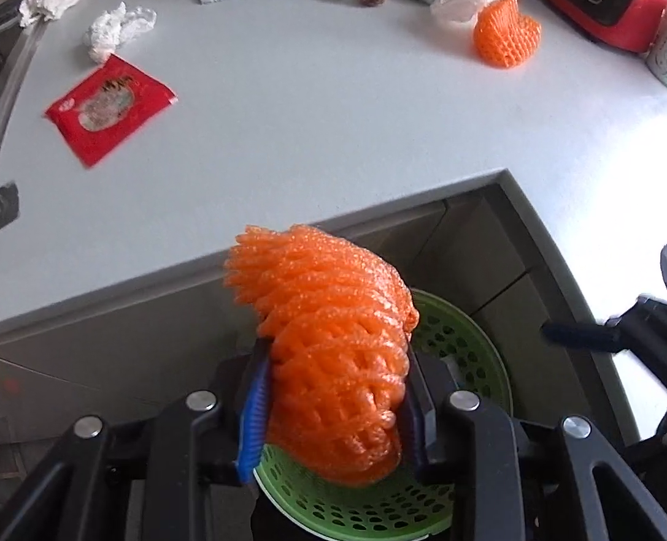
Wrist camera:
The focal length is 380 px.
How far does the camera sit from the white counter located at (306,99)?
27.5 centimeters
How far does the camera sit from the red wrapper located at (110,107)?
25.8 centimeters
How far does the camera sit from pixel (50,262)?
20.4 centimeters
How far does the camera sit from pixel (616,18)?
34.1 centimeters
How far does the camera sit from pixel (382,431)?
8.5 centimeters
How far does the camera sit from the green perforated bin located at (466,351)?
39.6 centimeters
